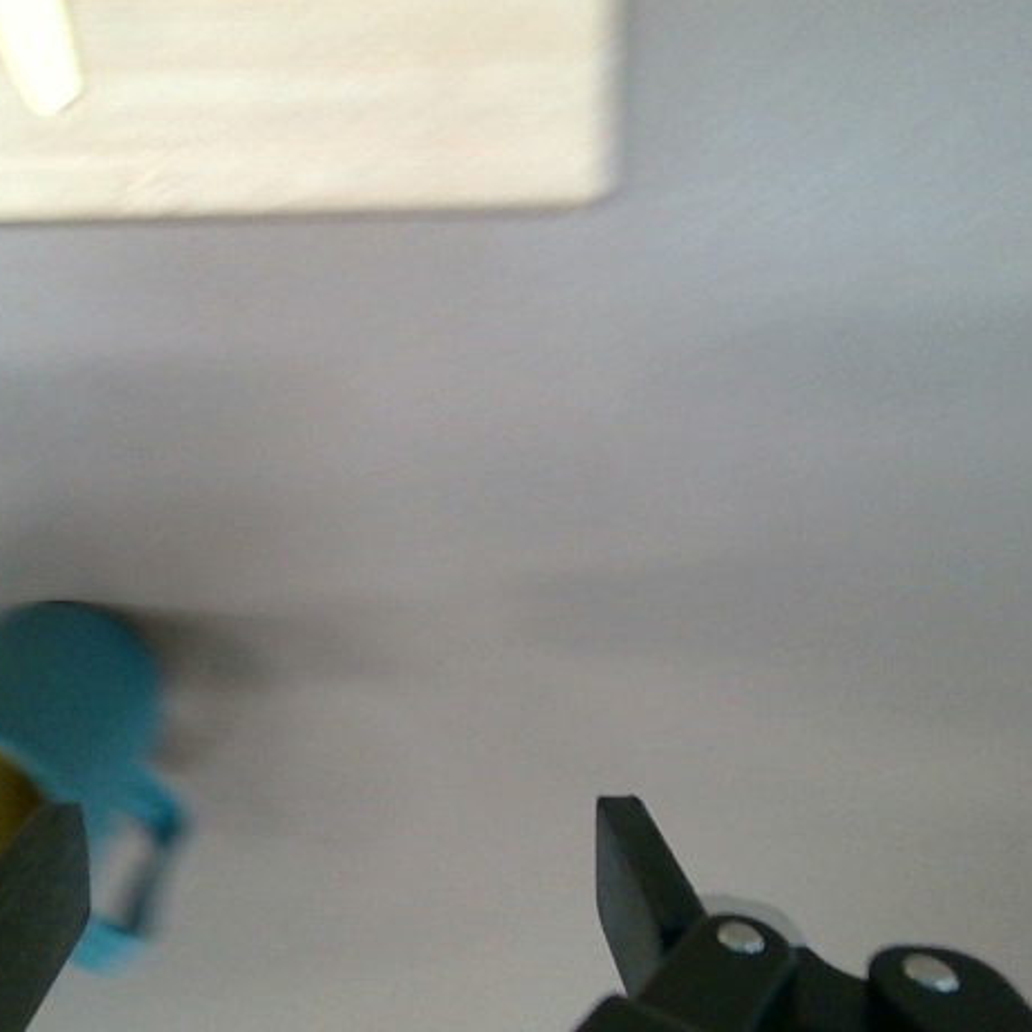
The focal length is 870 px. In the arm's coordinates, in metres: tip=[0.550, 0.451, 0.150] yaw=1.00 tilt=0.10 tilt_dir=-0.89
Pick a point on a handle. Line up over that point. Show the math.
Handle: pixel (110, 943)
Going straight down, the gripper lands at: (379, 576)
Error right in the image ~ -0.083 m
Error up in the image ~ -0.098 m
Image right, in the arm's axes = (cos(yaw), sin(yaw)) = (cos(1.00), sin(1.00)) = (0.540, 0.841)
Image up, in the arm's axes = (-sin(yaw), cos(yaw)) = (-0.841, 0.540)
Move = error right * image right + error up * image up = -0.083 * (0.540, 0.841) + (-0.098) * (-0.841, 0.540) = (0.038, -0.123) m
Target = tip + move = (0.550, 0.451) + (0.038, -0.123) = (0.588, 0.328) m
Length of the move = sqrt(0.038**2 + (-0.123)**2) = 0.129 m
Lined up before moving (within 0.02 m)? 0.129 >= 0.02, so no
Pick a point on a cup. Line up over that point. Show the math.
Cup: pixel (41, 713)
Going straight down, the gripper lands at: (379, 576)
Error right in the image ~ -0.093 m
Error up in the image ~ -0.017 m
Image right, in the arm's axes = (cos(yaw), sin(yaw)) = (cos(1.00), sin(1.00)) = (0.540, 0.841)
Image up, in the arm's axes = (-sin(yaw), cos(yaw)) = (-0.841, 0.540)
Move = error right * image right + error up * image up = -0.093 * (0.540, 0.841) + (-0.017) * (-0.841, 0.540) = (-0.036, -0.087) m
Target = tip + move = (0.550, 0.451) + (-0.036, -0.087) = (0.514, 0.364) m
Length of the move = sqrt((-0.036)**2 + (-0.087)**2) = 0.094 m
Lined up before moving (within 0.02 m)? 0.094 >= 0.02, so no
